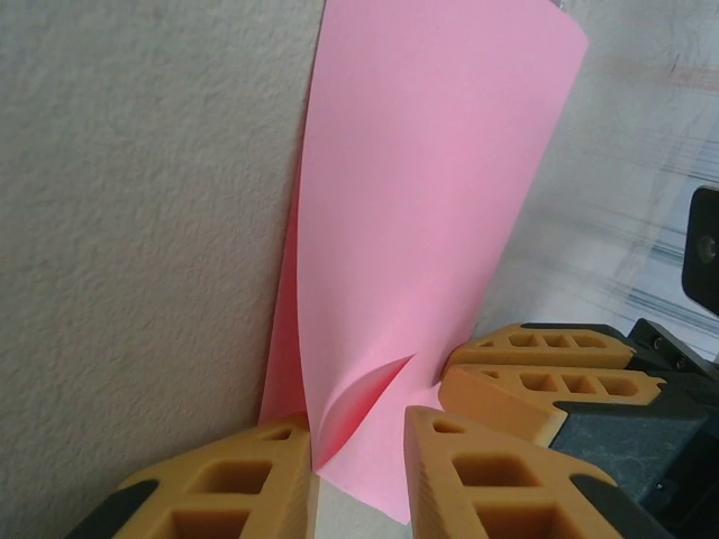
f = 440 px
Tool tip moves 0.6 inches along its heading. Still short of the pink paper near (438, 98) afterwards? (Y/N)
Y.
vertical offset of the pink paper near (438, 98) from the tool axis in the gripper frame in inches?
2.5 up
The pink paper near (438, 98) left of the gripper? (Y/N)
N.
